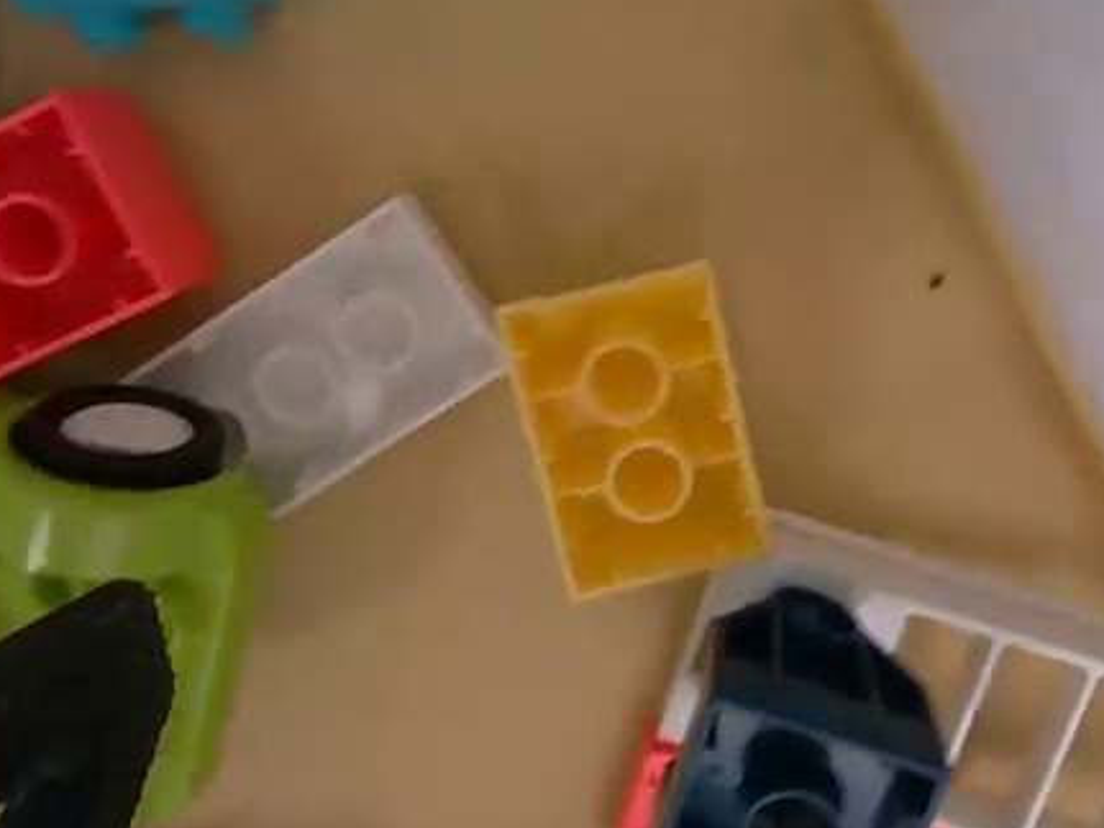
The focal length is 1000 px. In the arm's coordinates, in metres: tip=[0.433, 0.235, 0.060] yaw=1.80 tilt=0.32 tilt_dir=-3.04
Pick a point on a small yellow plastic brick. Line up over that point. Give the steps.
Small yellow plastic brick: pixel (636, 429)
Going straight down, the gripper lands at: (633, 450)
Offset right in the image ≈ 0.001 m
Offset up in the image ≈ 0.004 m
Image right, in the arm's axes = (cos(yaw), sin(yaw)) = (cos(1.80), sin(1.80)) = (-0.227, 0.974)
Image up, in the arm's axes = (-sin(yaw), cos(yaw)) = (-0.974, -0.227)
Move = offset right × image right + offset up × image up = 0.001 × (-0.227, 0.974) + 0.004 × (-0.974, -0.227) = (-0.004, 0.000) m
Goal = tip + move = (0.433, 0.235) + (-0.004, 0.000) = (0.429, 0.235) m
Length of the move = √((-0.004)² + 0.000²) = 0.004 m
Lined up to begin with (within 0.02 m)? 0.004 < 0.02, so yes
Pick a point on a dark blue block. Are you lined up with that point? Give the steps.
Dark blue block: pixel (797, 757)
Going straight down, the gripper lands at: (633, 450)
Offset right in the image ≈ 0.021 m
Offset up in the image ≈ -0.034 m
Image right, in the arm's axes = (cos(yaw), sin(yaw)) = (cos(1.80), sin(1.80)) = (-0.227, 0.974)
Image up, in the arm's axes = (-sin(yaw), cos(yaw)) = (-0.974, -0.227)
Move = offset right × image right + offset up × image up = 0.021 × (-0.227, 0.974) + (-0.034) × (-0.974, -0.227) = (0.028, 0.028) m
Goal = tip + move = (0.433, 0.235) + (0.028, 0.028) = (0.461, 0.263) m
Length of the move = √(0.028² + 0.028²) = 0.040 m
Lined up (within 0.02 m)? 0.040 ≥ 0.02, so no
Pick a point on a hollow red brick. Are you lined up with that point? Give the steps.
Hollow red brick: pixel (47, 234)
Going straight down, the gripper lands at: (633, 450)
Offset right in the image ≈ -0.086 m
Offset up in the image ≈ 0.033 m
Image right, in the arm's axes = (cos(yaw), sin(yaw)) = (cos(1.80), sin(1.80)) = (-0.227, 0.974)
Image up, in the arm's axes = (-sin(yaw), cos(yaw)) = (-0.974, -0.227)
Move = offset right × image right + offset up × image up = -0.086 × (-0.227, 0.974) + 0.033 × (-0.974, -0.227) = (-0.013, -0.091) m
Goal = tip + move = (0.433, 0.235) + (-0.013, -0.091) = (0.420, 0.144) m
Length of the move = √((-0.013)² + (-0.091)²) = 0.092 m
Lined up (within 0.02 m)? 0.092 ≥ 0.02, so no
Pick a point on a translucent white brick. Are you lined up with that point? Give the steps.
Translucent white brick: pixel (334, 347)
Going straight down, the gripper lands at: (633, 450)
Offset right in the image ≈ -0.046 m
Offset up in the image ≈ 0.014 m
Image right, in the arm's axes = (cos(yaw), sin(yaw)) = (cos(1.80), sin(1.80)) = (-0.227, 0.974)
Image up, in the arm's axes = (-sin(yaw), cos(yaw)) = (-0.974, -0.227)
Move = offset right × image right + offset up × image up = -0.046 × (-0.227, 0.974) + 0.014 × (-0.974, -0.227) = (-0.003, -0.048) m
Goal = tip + move = (0.433, 0.235) + (-0.003, -0.048) = (0.430, 0.187) m
Length of the move = √((-0.003)² + (-0.048)²) = 0.048 m
Lined up (within 0.02 m)? 0.048 ≥ 0.02, so no
